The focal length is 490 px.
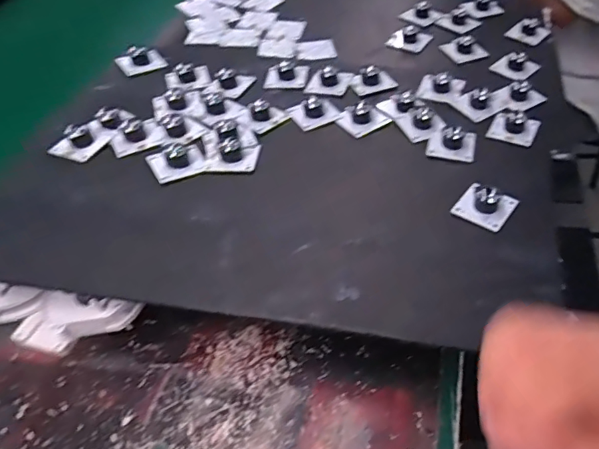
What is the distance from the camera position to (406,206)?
0.404 meters

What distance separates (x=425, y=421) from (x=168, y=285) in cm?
20.4

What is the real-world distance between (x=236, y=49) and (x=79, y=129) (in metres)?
0.226

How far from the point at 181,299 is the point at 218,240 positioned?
5.9cm

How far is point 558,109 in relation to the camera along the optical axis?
3.163ft

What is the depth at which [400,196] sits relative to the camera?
0.416 meters

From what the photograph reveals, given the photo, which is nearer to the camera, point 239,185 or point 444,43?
point 239,185

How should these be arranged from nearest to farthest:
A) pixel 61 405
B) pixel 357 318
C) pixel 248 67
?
pixel 357 318
pixel 61 405
pixel 248 67

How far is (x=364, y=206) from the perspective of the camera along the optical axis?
412 mm

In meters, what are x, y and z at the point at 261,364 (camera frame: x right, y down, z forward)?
(-0.027, 0.107, 0.377)

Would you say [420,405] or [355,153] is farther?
[355,153]

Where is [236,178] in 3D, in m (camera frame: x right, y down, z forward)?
(-0.050, -0.037, 0.452)

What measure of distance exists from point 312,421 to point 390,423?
0.054 metres

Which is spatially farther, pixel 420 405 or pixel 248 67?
pixel 248 67

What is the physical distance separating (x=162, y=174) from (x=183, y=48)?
0.256 m

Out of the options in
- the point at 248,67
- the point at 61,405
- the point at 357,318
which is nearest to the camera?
the point at 357,318

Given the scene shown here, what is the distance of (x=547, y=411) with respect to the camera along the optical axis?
18.4 cm

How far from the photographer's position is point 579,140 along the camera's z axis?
987 millimetres

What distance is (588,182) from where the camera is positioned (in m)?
1.460

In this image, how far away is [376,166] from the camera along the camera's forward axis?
45.0cm

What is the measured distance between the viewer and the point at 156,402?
1.205 ft

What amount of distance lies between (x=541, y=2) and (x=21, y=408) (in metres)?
0.865

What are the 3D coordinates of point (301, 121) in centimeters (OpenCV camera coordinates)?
(0.6, -9.9, 50.9)
